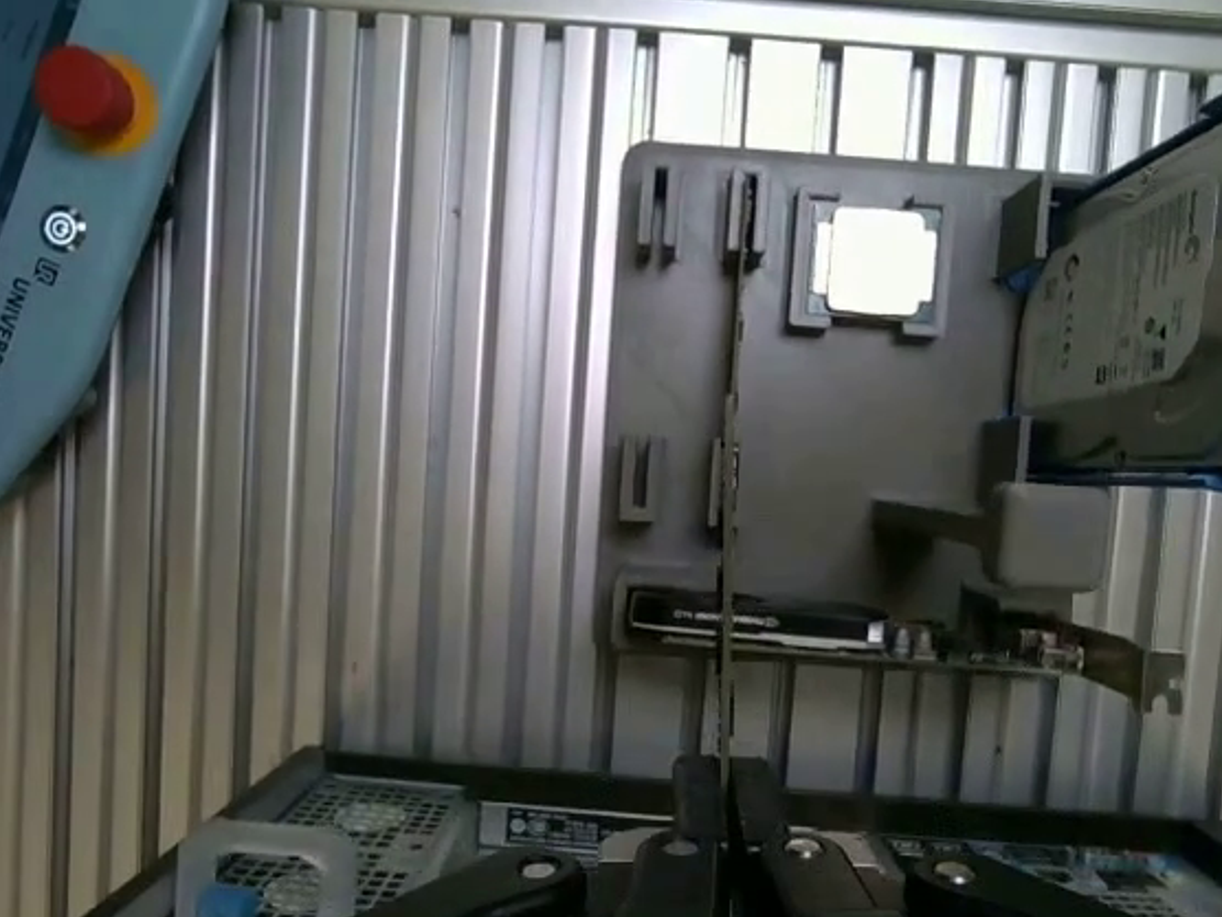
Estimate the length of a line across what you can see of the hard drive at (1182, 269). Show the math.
Physical size ≈ 10.4 cm
Opposite edges: (1182, 135), (1182, 469)
Size in the image = 469 − 135 = 334 px
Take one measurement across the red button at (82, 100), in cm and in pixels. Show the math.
Physical size ≈ 2.9 cm
Opposite edges: (72, 130), (98, 53)
Size in the image = √((98 − 72)² + (130 − 53)²) = 81 px
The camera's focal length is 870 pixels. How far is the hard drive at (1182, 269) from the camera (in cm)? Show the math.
Depth = focal length × physical size / size in the image = 870 × 10.4 / 334 = 27.1 cm
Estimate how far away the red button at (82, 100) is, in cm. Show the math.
Depth = focal length × physical size / size in the image = 870 × 2.9 / 81 = 31.1 cm
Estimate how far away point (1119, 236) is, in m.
0.290
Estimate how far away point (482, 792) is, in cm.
37.0
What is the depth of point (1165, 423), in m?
0.258
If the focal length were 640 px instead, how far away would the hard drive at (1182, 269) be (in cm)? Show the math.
Depth = focal length × physical size / size in the image = 640 × 10.4 / 334 = 19.9 cm
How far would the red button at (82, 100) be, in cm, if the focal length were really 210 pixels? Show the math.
Depth = focal length × physical size / size in the image = 210 × 2.9 / 81 = 7.5 cm
